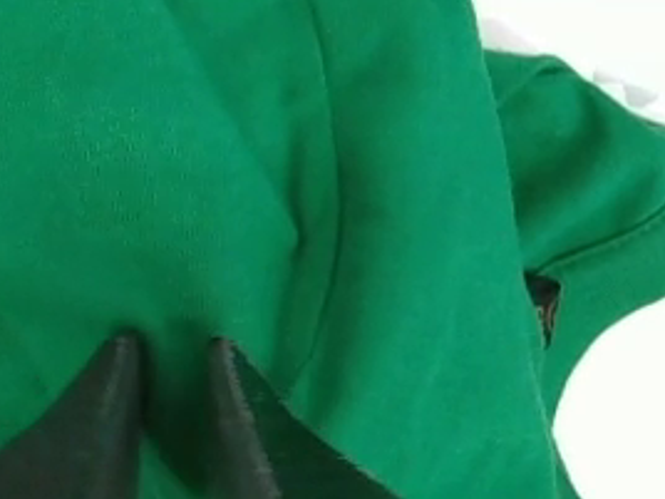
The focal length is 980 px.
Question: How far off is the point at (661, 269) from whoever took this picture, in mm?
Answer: Looks like 220 millimetres.

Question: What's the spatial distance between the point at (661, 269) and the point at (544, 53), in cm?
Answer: Roughly 5.2 centimetres.

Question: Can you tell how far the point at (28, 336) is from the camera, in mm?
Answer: Roughly 145 millimetres from the viewpoint.

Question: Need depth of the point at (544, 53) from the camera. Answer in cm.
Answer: It's about 22.1 centimetres away.

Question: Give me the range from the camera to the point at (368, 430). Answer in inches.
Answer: About 6.3 inches from the camera.

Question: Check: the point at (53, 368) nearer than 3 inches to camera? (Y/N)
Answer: N

